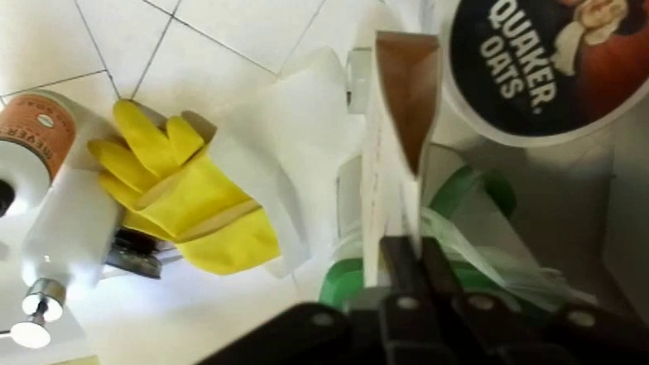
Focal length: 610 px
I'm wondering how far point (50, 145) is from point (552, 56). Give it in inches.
Roughly 15.8 in in a straight line.
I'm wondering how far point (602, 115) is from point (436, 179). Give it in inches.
Roughly 6.9 in in a straight line.
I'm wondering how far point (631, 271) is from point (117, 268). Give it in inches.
Roughly 21.1 in in a straight line.
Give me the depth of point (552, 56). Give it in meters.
It's 0.338 m away.
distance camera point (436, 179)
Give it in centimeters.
Its depth is about 51.6 cm.
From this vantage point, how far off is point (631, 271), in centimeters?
It's 64.9 cm away.
